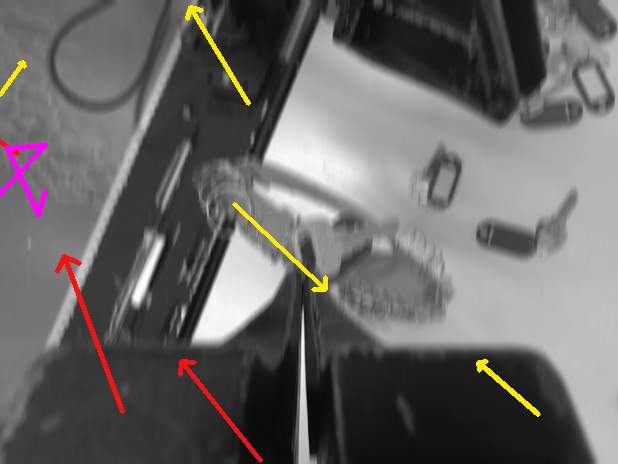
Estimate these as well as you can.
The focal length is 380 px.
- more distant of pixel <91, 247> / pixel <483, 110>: pixel <91, 247>
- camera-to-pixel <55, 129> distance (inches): 16.0
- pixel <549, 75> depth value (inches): 12.9
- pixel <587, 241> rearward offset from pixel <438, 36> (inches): 5.8
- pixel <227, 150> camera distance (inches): 14.5
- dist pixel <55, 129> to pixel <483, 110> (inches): 17.0
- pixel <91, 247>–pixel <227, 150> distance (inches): 6.7
